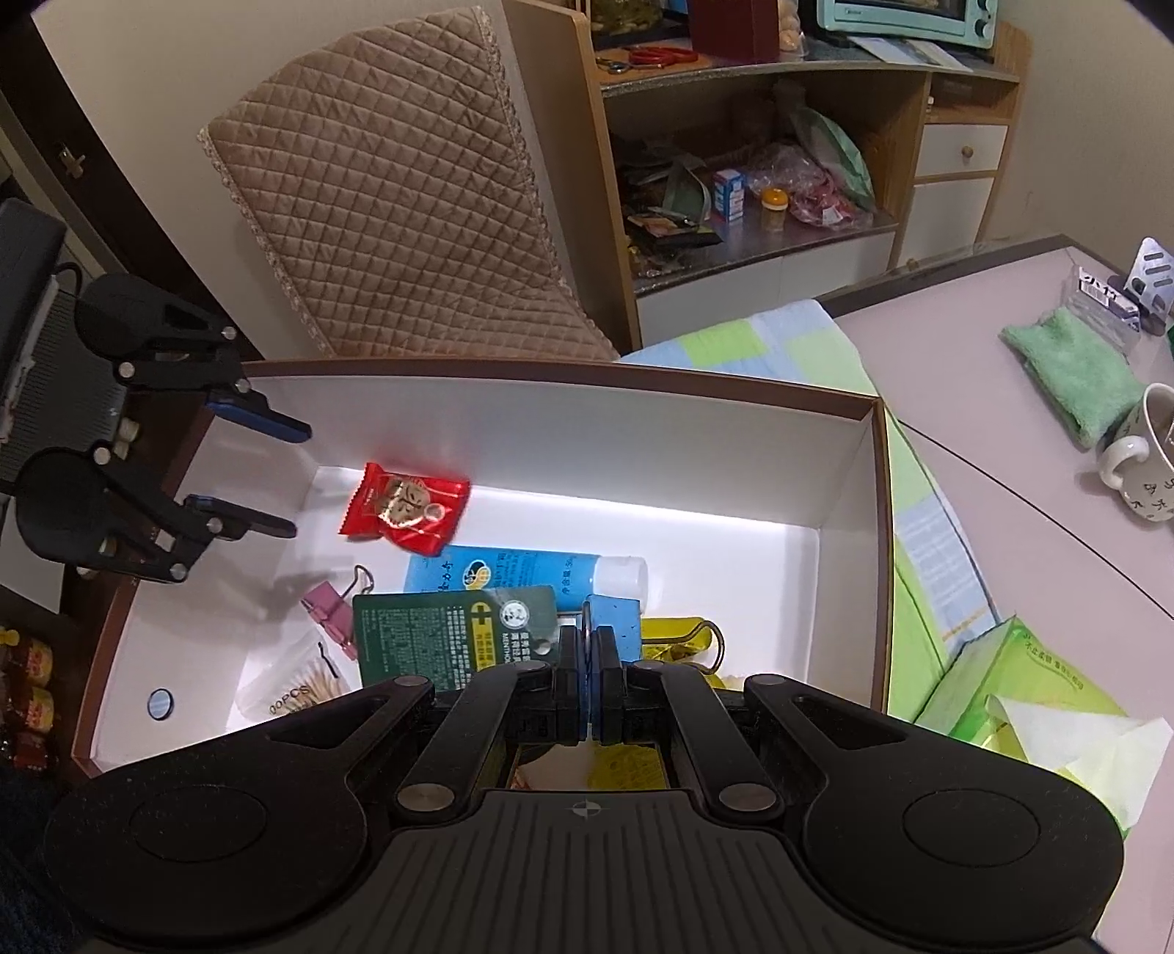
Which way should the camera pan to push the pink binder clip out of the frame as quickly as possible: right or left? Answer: Right
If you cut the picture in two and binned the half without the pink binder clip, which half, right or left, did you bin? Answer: Right
